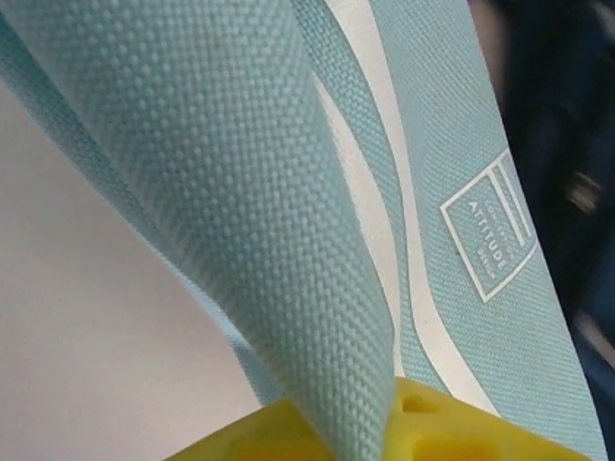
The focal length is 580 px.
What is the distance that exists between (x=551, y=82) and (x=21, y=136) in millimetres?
264

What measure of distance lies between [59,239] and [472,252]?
0.168 meters

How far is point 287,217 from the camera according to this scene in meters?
0.063

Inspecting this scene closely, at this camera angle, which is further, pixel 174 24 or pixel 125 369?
pixel 125 369

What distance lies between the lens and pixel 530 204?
0.299m

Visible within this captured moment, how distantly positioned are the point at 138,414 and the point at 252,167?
0.707ft

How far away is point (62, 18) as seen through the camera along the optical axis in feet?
0.183

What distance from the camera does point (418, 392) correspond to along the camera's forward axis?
0.084 meters

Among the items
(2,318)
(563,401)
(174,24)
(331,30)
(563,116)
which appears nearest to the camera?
(174,24)

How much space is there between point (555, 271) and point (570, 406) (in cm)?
16.5

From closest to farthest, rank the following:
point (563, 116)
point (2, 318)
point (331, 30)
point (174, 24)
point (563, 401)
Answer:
point (174, 24) < point (331, 30) < point (563, 401) < point (2, 318) < point (563, 116)

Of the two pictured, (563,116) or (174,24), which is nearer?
(174,24)

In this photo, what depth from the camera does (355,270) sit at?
0.067 meters

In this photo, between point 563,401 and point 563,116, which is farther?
point 563,116

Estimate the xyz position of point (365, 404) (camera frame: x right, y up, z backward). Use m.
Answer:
(0.007, -0.020, -0.068)

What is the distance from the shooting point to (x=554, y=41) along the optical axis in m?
0.317

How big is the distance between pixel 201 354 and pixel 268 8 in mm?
220

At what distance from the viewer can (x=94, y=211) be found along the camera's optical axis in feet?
0.784

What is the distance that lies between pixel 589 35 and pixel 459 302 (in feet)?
0.860

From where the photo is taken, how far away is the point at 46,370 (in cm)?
23.3

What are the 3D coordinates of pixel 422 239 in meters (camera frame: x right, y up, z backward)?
(0.026, -0.002, -0.127)

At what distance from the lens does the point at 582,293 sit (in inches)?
11.38

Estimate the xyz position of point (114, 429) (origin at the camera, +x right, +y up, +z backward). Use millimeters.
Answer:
(-77, -80, -246)
